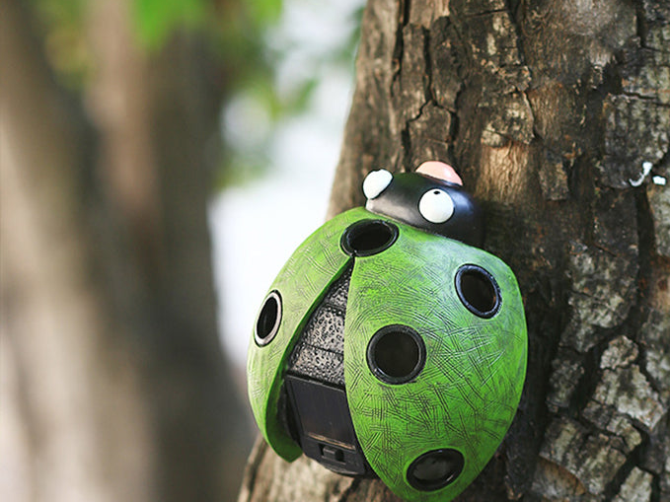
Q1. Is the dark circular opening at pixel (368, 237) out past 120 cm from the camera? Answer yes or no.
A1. no

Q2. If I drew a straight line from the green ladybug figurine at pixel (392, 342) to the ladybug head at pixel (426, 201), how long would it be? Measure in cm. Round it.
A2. about 6 cm

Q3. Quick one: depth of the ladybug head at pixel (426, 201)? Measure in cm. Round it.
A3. about 55 cm

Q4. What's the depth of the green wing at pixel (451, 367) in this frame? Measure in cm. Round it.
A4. about 52 cm

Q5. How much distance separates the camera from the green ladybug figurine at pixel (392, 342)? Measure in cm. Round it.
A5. about 54 cm

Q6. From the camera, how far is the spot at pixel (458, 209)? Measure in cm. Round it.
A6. about 56 cm

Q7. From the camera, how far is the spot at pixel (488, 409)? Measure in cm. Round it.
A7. about 53 cm

